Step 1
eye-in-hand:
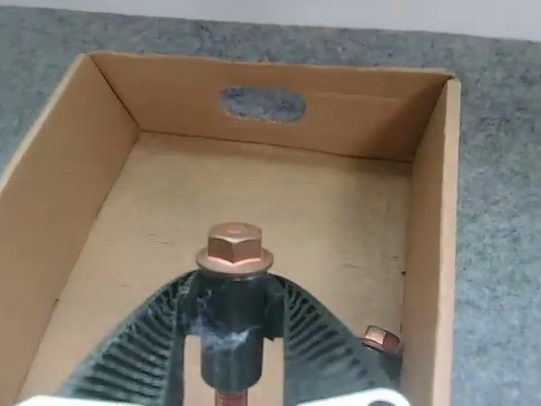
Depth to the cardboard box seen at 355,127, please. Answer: Approximately 0.244 meters.
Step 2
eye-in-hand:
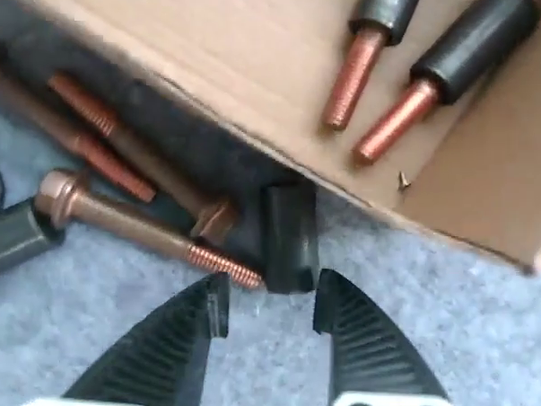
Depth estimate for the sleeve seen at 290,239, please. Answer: Approximately 0.126 meters.
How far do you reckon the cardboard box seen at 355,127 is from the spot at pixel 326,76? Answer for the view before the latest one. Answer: Approximately 0.040 meters.
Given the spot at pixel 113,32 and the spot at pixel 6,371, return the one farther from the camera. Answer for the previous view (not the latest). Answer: The spot at pixel 113,32.
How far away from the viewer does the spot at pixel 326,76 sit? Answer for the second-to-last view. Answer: Approximately 0.218 meters.
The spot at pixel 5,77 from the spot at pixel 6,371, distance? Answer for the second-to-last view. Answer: Approximately 0.269 meters.
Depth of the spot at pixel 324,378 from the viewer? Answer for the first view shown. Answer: Approximately 0.084 meters.
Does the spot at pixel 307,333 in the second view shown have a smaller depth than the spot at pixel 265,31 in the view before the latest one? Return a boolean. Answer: True
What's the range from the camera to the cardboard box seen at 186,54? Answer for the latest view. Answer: Approximately 0.135 meters.
